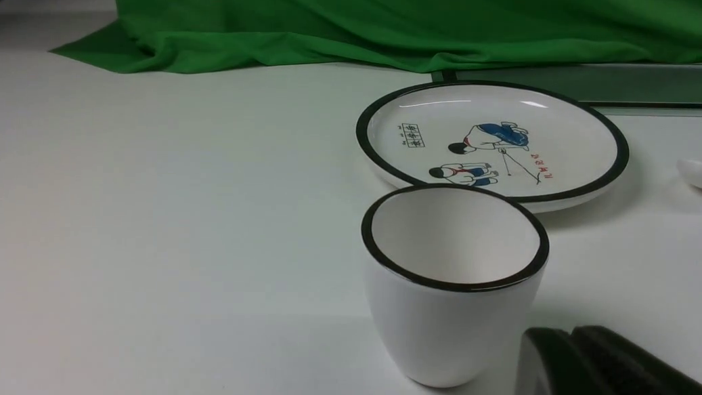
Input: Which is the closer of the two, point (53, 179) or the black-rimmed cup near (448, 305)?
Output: The black-rimmed cup near (448, 305).
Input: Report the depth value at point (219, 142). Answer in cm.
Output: 49.3 centimeters.
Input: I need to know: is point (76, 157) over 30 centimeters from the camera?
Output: Yes.
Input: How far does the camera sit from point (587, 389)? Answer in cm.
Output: 9.6 centimeters.
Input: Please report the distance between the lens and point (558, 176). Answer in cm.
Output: 43.4 centimeters.
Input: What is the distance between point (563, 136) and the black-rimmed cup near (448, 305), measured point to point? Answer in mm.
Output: 292 millimeters.
